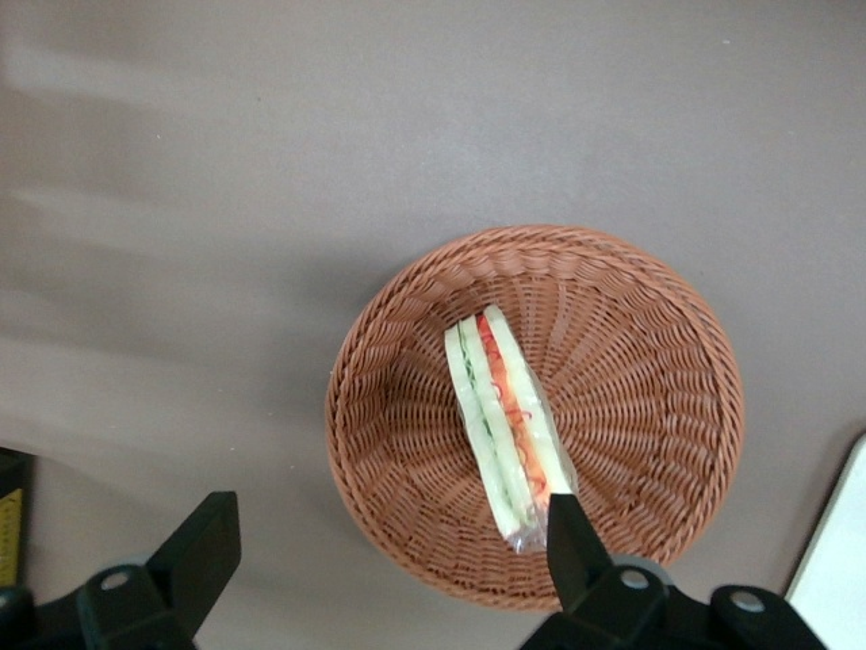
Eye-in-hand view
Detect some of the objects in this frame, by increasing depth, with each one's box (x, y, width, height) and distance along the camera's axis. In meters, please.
wrapped sandwich: [445, 306, 133, 246]; 0.331 m
brown wicker basket: [326, 226, 417, 383]; 0.401 m

